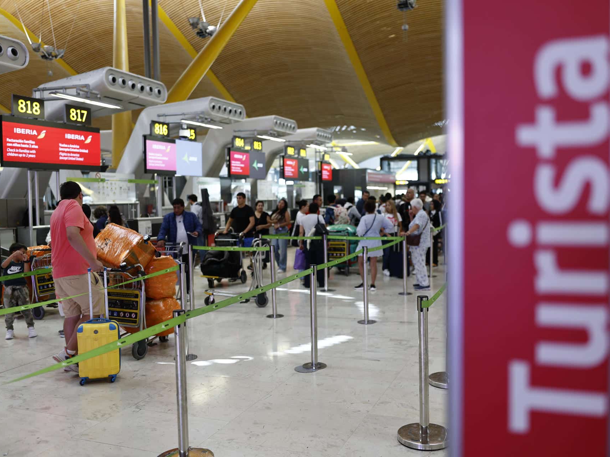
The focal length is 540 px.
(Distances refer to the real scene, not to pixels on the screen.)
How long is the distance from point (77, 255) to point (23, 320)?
3256 millimetres

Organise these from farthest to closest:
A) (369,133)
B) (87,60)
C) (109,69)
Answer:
(369,133) > (87,60) > (109,69)

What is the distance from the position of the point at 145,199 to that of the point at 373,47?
1472cm

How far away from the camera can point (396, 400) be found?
14.0ft

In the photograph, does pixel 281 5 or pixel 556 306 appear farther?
pixel 281 5

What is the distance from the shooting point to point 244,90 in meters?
29.5

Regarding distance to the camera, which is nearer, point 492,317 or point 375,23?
point 492,317

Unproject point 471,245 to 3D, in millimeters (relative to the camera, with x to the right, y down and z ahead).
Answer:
(295, 29, 953)

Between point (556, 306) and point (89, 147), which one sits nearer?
point (556, 306)

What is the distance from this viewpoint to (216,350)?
585 centimetres

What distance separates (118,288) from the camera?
5.87 meters

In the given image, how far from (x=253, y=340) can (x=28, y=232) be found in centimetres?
571

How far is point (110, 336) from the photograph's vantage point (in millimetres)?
4922

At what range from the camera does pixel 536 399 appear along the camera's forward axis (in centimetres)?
94

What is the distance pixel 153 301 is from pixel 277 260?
5.99 meters

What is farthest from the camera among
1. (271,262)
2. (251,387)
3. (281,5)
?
(281,5)

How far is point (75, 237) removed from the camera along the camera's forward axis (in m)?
4.95

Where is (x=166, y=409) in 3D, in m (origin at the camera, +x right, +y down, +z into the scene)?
(-1.07, 1.40, 4.20)

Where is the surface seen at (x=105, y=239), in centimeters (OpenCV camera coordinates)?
(-214, 12, 587)

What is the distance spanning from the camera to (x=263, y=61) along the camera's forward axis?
26.6 meters

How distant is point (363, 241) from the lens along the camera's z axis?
9.43 metres

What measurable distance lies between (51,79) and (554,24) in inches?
1302

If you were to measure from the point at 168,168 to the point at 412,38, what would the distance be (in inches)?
575
